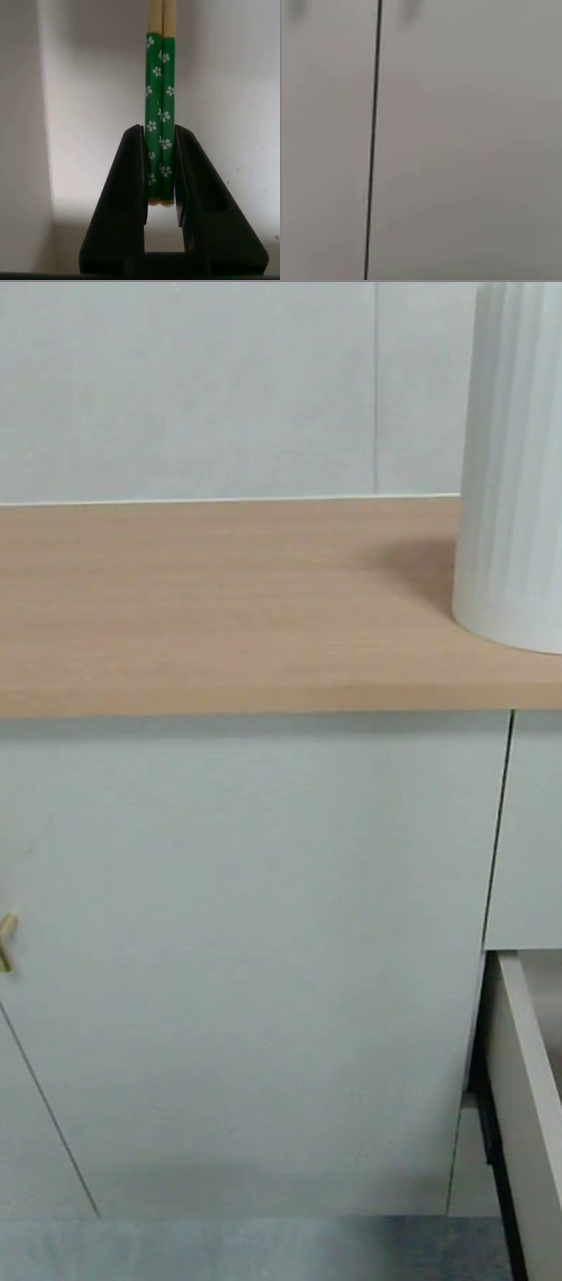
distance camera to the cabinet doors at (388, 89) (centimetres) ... 49.3
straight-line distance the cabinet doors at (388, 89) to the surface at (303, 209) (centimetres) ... 15.7
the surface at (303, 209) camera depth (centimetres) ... 56.9
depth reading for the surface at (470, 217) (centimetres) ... 59.2
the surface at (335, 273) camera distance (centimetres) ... 63.3
